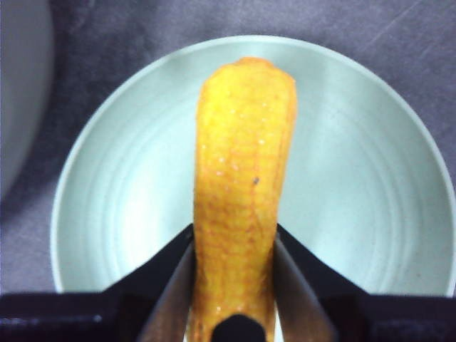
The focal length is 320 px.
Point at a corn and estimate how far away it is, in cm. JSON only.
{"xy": [242, 192], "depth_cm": 10.1}
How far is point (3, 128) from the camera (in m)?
0.140
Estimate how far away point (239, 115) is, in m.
0.100
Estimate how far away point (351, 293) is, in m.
0.081
